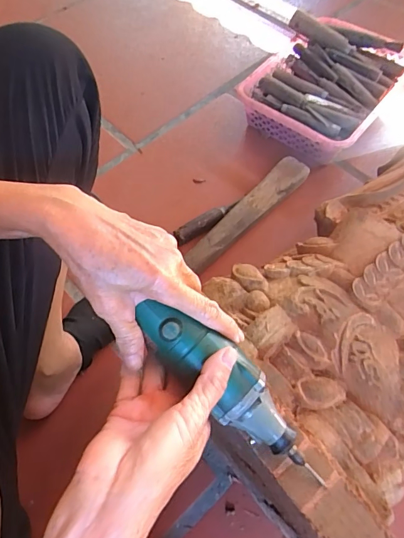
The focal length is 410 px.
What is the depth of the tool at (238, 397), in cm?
31.8
